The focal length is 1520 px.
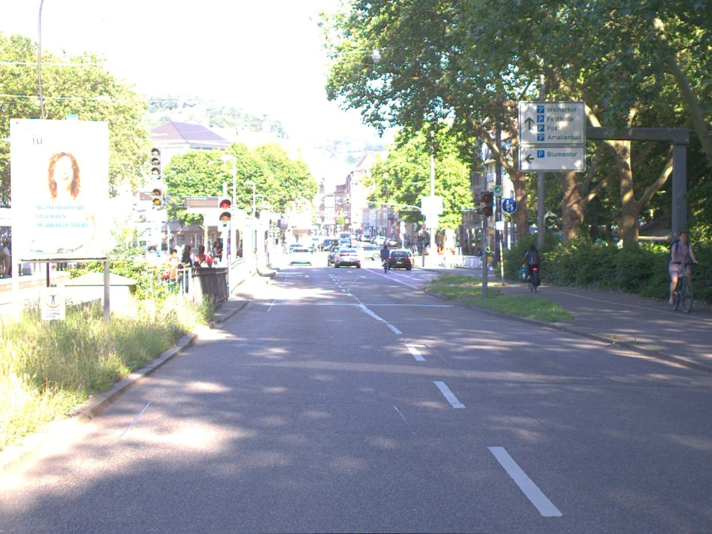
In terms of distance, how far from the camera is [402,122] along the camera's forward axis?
6573cm

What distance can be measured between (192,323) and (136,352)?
238 inches

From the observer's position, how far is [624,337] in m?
24.9

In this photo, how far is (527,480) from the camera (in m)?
10.1

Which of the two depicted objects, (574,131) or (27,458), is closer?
(27,458)

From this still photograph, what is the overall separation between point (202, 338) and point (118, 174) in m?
3.06

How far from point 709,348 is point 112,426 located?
11.8m

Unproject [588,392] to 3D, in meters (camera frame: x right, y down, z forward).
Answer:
(2.53, 1.36, 16.60)

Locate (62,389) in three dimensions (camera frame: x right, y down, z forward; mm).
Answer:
(-2626, 1083, 13638)

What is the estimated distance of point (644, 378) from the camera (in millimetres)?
18747

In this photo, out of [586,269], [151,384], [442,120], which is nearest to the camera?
[151,384]

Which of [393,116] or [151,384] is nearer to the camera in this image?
[151,384]

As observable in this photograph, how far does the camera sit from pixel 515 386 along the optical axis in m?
17.3

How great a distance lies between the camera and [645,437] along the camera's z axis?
41.1 ft

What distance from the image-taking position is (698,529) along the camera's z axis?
8401mm

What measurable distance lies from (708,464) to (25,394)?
5.71 m

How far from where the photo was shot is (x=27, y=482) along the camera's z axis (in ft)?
32.9

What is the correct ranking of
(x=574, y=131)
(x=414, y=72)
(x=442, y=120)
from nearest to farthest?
(x=574, y=131)
(x=414, y=72)
(x=442, y=120)

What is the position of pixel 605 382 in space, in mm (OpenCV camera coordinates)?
(2956, 1359, 18031)

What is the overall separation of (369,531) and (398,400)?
7130mm

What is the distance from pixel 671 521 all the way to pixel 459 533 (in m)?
1.29

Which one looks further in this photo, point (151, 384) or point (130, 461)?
point (151, 384)

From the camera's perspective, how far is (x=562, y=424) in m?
13.4
